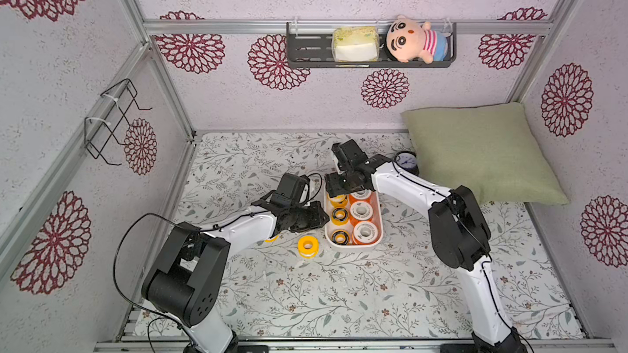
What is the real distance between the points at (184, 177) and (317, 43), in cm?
64.6
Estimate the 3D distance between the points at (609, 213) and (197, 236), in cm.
93.8
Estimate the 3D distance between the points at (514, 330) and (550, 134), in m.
0.632
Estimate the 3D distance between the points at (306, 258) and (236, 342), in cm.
28.8
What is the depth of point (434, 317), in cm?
82.5
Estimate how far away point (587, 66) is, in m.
0.866
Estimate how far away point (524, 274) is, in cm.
89.6
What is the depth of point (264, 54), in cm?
104.3
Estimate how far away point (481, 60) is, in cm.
107.4
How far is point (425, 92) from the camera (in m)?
1.168
